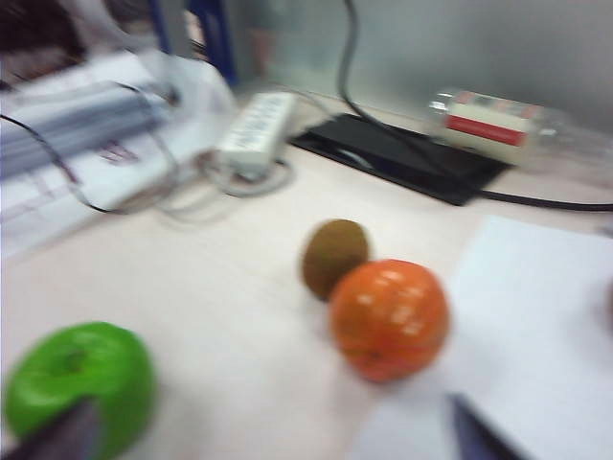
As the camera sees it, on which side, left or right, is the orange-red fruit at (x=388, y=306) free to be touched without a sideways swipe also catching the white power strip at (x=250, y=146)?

right

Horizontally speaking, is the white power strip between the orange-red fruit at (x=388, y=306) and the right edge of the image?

no

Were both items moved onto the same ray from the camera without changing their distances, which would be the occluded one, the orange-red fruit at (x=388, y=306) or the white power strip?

the white power strip

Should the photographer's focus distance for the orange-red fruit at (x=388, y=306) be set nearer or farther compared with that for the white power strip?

nearer

